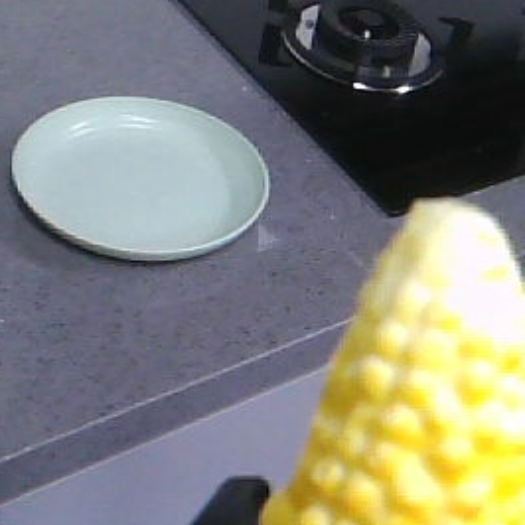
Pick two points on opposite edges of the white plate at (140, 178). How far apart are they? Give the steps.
True size ≈ 19.5 cm
Opposite edges: (14, 178), (267, 178)
Size in the image = 267 - 14 = 253 px
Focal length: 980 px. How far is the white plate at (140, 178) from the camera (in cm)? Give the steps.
Distance = focal length × true size / size in the image = 980 × 19.5 / 253 = 75.5 cm
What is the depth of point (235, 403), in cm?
73.8
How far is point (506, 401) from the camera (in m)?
0.098
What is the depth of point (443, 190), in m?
0.906
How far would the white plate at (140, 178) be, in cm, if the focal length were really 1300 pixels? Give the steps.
Distance = focal length × true size / size in the image = 1300 × 19.5 / 253 = 100.2 cm
